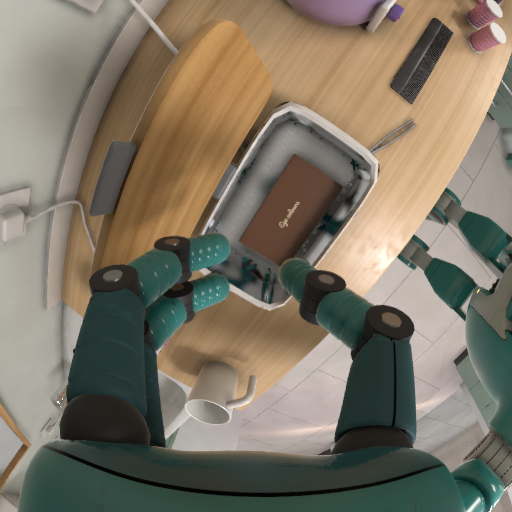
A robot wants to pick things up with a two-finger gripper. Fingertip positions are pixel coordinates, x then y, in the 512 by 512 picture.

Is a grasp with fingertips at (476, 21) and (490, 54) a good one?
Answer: Yes

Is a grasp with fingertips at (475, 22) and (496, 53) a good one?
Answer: Yes

